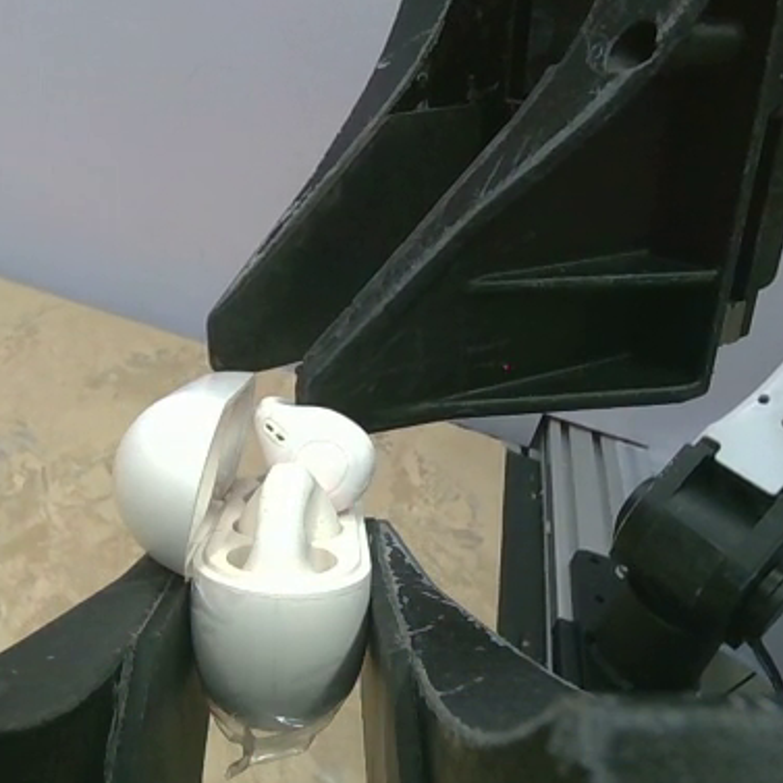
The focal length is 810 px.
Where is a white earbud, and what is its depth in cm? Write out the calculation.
Position in the image: (316, 439)
Edges: (258, 407), (368, 482)
Apparent size = √((368 − 258)² + (482 − 407)²) = 133 px
Actual size ≈ 2.1 cm
Distance = focal length × actual size / apparent size = 810 × 2.1 / 133 = 12.8 cm
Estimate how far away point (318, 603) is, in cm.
9.9
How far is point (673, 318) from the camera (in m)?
0.154
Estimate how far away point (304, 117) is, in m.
0.658
